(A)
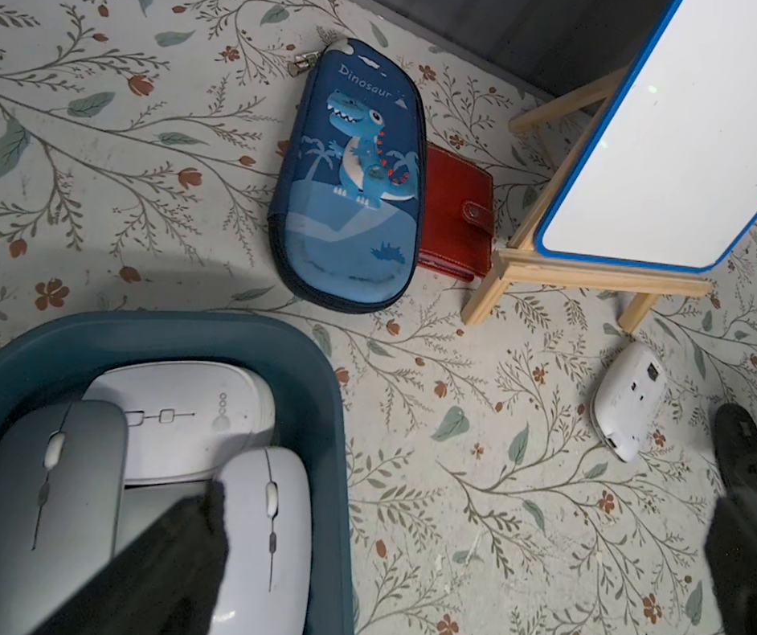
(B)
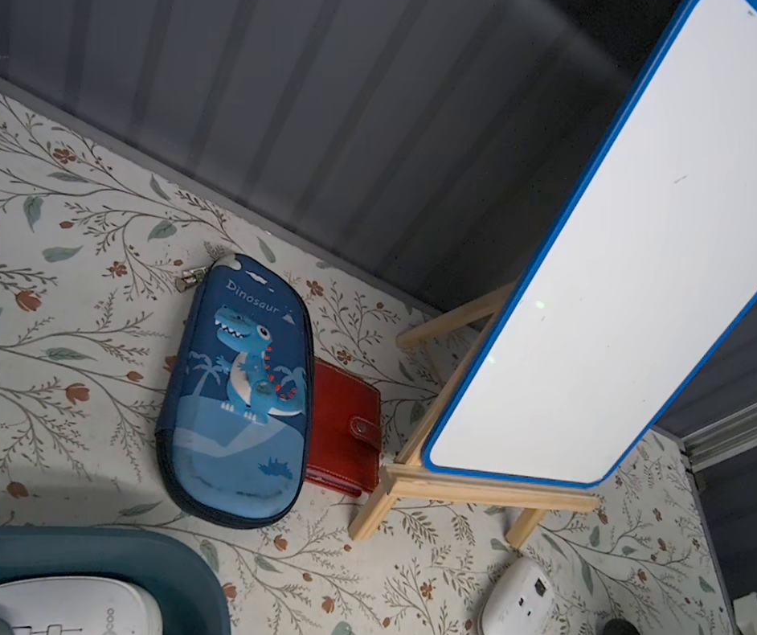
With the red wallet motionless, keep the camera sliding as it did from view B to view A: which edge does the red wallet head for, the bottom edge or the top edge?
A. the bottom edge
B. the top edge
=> B
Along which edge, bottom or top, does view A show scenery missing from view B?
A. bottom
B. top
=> A
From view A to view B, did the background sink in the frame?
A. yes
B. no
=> A
